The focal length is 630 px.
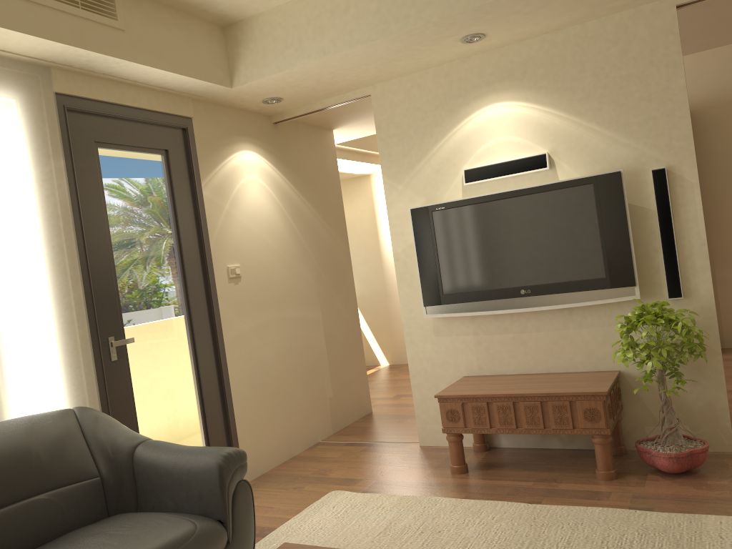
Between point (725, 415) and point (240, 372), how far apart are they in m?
3.00

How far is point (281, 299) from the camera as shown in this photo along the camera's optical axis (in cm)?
482

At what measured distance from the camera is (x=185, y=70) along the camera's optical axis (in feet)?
12.4

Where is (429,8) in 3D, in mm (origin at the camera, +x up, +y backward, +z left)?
(1444, -3437, -343)

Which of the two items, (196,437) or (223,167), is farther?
(223,167)

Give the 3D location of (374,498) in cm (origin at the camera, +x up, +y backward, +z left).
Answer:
(-129, -365, -5)

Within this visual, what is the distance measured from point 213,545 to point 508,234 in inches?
98.7

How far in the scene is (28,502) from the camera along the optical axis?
2.50 m

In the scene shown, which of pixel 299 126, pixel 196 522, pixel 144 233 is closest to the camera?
pixel 196 522

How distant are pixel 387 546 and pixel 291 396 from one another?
1.94 m

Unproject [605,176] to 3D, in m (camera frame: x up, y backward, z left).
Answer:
(0.57, -3.70, -1.40)

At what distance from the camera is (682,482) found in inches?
130

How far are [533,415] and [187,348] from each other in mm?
2146

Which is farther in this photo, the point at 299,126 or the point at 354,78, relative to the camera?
the point at 299,126

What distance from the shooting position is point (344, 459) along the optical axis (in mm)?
4494

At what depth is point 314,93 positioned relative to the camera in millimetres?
4500

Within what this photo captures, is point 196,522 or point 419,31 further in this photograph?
point 419,31

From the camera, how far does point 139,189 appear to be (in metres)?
3.82

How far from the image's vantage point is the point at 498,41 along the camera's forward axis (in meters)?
3.92

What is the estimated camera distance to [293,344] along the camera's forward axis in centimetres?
489

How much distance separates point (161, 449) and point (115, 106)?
6.58 feet

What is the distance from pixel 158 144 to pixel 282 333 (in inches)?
65.1

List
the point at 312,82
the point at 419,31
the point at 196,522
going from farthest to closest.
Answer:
the point at 312,82 > the point at 419,31 > the point at 196,522
